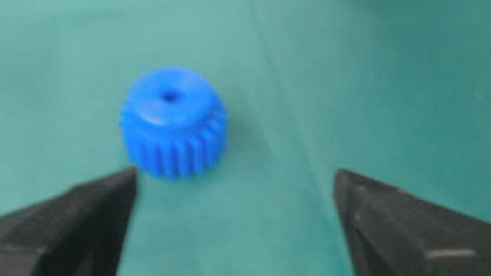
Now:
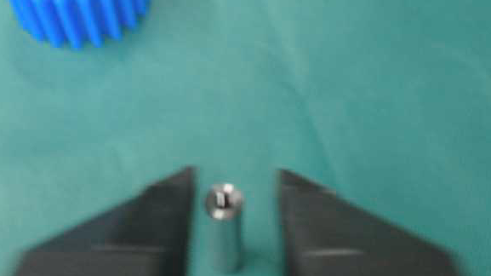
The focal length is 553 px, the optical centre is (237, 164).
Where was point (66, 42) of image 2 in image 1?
[162, 174]
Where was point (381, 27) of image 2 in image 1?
[396, 181]
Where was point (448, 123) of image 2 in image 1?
hidden
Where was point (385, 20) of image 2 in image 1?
[399, 175]
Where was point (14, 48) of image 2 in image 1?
hidden
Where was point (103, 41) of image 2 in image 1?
[189, 175]
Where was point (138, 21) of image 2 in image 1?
[215, 162]
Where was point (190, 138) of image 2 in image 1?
[249, 255]
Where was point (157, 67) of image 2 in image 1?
[227, 198]
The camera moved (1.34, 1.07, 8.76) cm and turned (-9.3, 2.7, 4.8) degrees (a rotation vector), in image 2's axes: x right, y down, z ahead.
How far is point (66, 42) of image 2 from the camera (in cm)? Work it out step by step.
In image 1: (162, 174)
Lens distortion: small
With the camera's turn undone = (162, 174) rotated by (9.3, -2.7, -4.8) degrees = (132, 91)
Disparity in x = 132 - 66 = 66 px
Pixels from centre = 132 - 237 = -105 px
Depth = (focal length · move right - pixels from centre · move ahead) / disparity = (553 · 1.34 - (-105) · 8.76) / 66 = (741.02 - (-919.8)) / 66 = 1660.82 / 66 = 25.2 cm
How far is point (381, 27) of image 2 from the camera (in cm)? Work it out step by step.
In image 1: (396, 181)
Lens distortion: small
With the camera's turn undone = (396, 181) rotated by (9.3, -2.7, -4.8) degrees = (367, 79)
Disparity in y = 79 - 27 = 52 px
Pixels from centre = 79 - 164 = -85 px
Depth = (focal length · move down - pixels from centre · move ahead) / disparity = (553 · 1.07 - (-85) · 8.76) / 52 = (591.71 - (-744.6)) / 52 = 1336.31 / 52 = 25.7 cm
